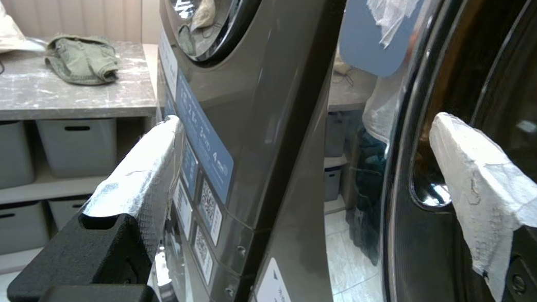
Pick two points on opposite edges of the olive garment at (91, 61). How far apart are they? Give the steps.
Real size ≈ 25.5 cm
Opposite edges: (45, 56), (118, 65)
Apparent size = √((118 - 45)² + (65 - 56)²) = 74 px
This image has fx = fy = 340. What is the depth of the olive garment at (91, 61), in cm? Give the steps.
Depth = focal length × real size / apparent size = 340 × 25.5 / 74 = 117.2 cm
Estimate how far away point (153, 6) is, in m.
1.441
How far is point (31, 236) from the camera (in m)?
1.440
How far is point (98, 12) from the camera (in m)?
1.372
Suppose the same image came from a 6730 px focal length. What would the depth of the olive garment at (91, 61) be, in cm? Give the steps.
Depth = focal length × real size / apparent size = 6730 × 25.5 / 74 = 2319.1 cm
